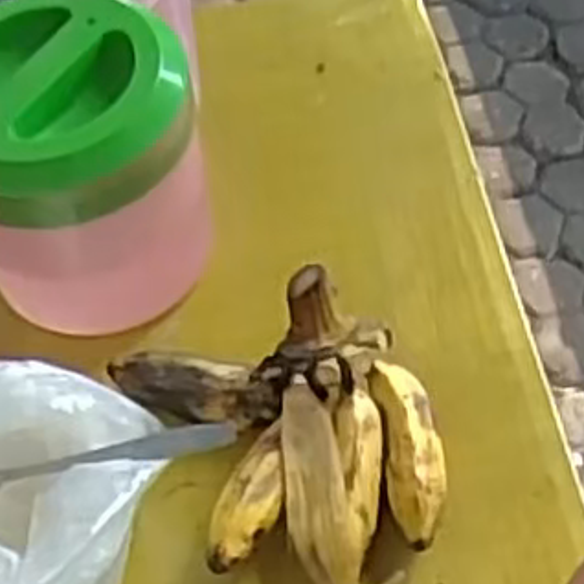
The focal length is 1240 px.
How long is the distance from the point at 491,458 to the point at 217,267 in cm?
20.1

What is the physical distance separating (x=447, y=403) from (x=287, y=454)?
0.09 m

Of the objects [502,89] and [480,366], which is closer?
[480,366]

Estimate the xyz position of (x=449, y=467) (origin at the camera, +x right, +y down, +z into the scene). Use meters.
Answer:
(0.079, 0.088, 0.624)

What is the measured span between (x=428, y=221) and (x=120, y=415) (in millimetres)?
245

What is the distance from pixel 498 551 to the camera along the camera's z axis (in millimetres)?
598

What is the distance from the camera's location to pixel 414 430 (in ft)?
2.00

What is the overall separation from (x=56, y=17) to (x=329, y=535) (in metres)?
0.30

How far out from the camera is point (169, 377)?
66.2cm

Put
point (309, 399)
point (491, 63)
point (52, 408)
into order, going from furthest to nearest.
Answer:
point (491, 63) > point (309, 399) > point (52, 408)

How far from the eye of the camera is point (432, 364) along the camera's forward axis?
665 mm

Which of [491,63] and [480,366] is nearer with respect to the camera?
[480,366]

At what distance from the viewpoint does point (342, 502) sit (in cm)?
59.2

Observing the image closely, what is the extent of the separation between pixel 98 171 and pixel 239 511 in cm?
17.6

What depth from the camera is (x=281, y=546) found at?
61.0 cm

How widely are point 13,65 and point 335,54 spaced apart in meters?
0.25

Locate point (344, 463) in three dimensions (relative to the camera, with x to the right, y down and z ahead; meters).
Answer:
(0.025, 0.082, 0.597)

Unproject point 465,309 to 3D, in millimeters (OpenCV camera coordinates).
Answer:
(96, 10, 685)

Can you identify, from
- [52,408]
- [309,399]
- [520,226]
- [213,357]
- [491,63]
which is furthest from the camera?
[491,63]

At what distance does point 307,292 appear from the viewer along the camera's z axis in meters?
0.63

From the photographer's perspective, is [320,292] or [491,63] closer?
[320,292]

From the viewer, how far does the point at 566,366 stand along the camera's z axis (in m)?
1.53

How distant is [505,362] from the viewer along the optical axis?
657 mm
